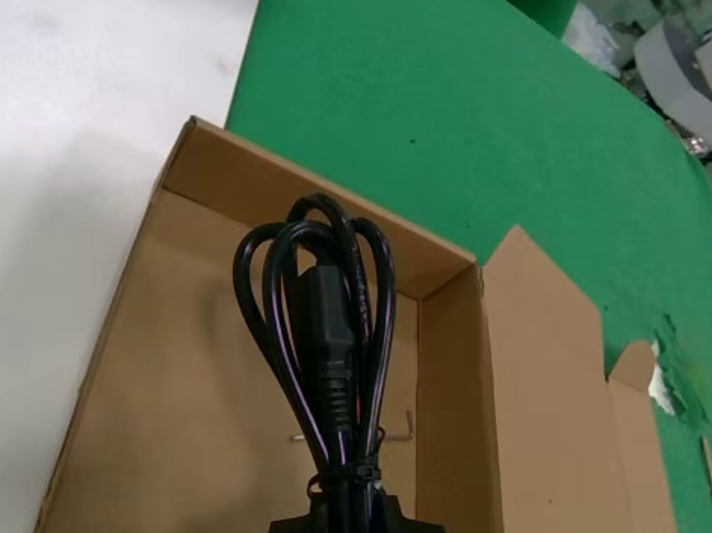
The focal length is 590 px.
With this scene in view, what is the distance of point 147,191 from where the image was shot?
30.1 cm

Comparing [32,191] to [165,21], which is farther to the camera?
[165,21]

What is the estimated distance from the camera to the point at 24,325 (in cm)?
23.5

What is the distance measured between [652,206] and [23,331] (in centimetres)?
62.7

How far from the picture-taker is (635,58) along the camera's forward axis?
2915mm

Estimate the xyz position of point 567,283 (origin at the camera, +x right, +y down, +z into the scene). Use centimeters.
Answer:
(14.8, 1.2, 42.3)

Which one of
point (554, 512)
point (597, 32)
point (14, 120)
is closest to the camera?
point (14, 120)

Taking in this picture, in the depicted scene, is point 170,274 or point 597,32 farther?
point 597,32

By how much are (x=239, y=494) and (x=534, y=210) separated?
14.21 inches

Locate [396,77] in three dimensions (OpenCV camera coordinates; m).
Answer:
(0.033, -0.153, 0.491)

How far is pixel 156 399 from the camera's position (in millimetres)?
253

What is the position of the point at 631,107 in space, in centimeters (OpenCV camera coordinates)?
(33.9, -19.6, 75.8)

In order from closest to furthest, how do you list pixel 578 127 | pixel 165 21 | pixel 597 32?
pixel 165 21 < pixel 578 127 < pixel 597 32

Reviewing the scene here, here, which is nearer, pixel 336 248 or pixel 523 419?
pixel 336 248

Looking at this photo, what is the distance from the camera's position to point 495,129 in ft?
1.781

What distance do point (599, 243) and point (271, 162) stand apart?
369 mm

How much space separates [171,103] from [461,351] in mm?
216

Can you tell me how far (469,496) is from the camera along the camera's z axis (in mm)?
284

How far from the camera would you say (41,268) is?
0.822 feet

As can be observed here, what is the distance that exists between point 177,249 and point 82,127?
8.0cm

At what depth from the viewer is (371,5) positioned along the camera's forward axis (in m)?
0.521

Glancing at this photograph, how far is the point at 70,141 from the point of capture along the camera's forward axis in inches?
11.41

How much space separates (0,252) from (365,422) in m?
0.187
